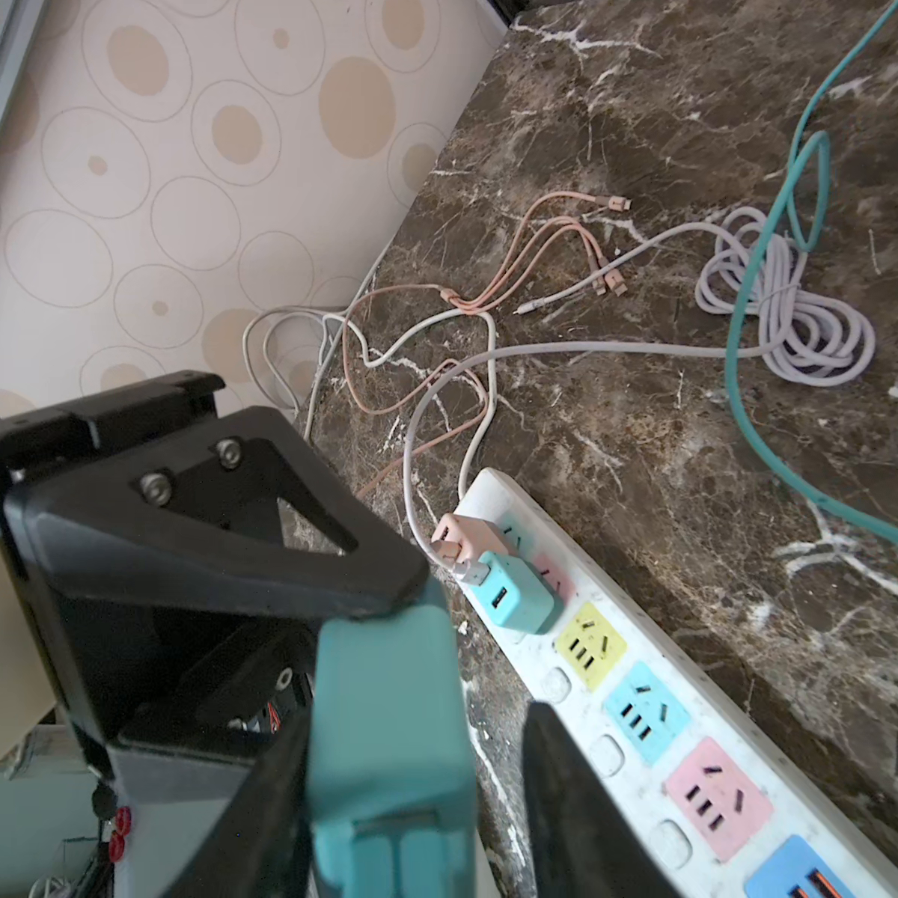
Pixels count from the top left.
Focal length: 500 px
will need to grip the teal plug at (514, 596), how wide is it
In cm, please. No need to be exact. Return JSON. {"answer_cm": 4}
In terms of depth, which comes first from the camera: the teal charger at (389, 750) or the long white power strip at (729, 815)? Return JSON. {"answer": "teal charger"}
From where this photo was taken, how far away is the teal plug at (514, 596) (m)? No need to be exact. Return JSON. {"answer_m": 0.28}
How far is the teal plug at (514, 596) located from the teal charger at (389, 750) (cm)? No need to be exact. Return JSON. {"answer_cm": 22}
